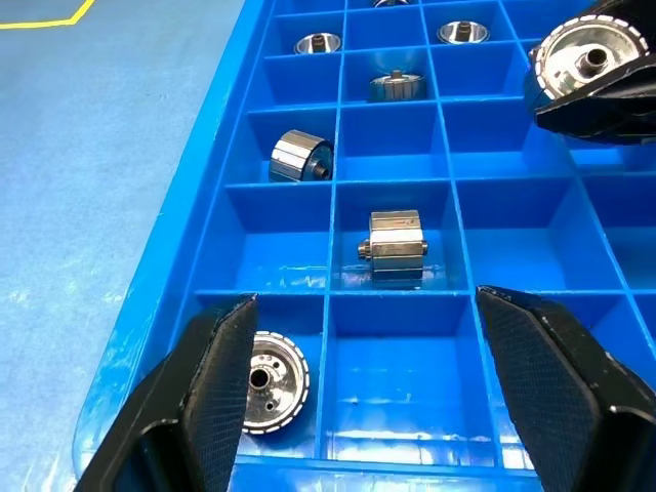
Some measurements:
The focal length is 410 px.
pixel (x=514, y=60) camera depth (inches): 9.0
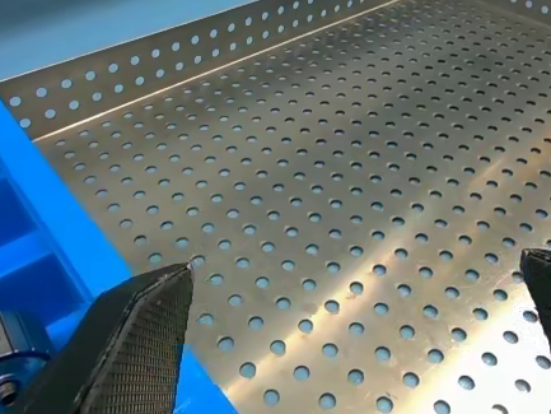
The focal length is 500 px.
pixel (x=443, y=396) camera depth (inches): 7.7
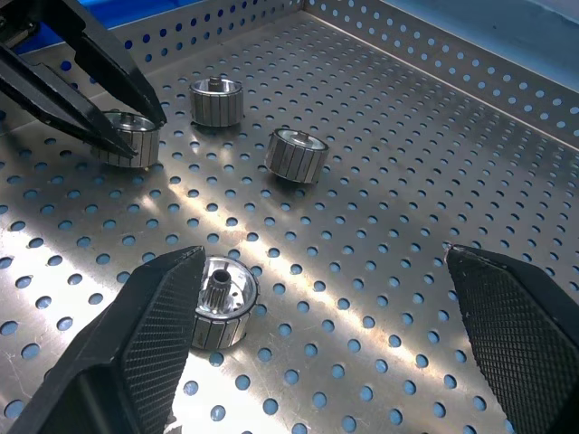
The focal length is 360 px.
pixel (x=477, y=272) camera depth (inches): 3.4
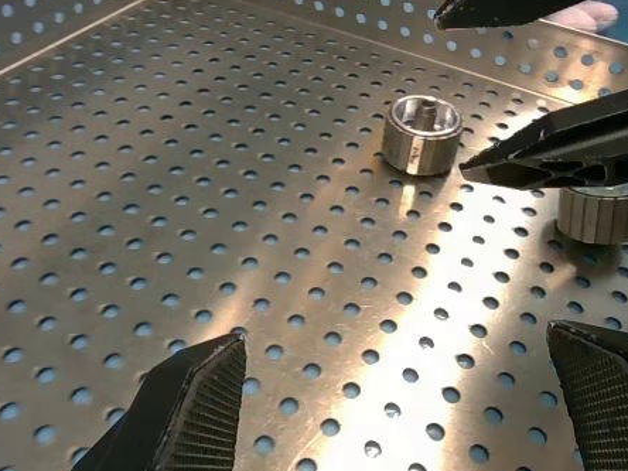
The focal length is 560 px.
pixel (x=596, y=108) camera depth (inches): 5.7
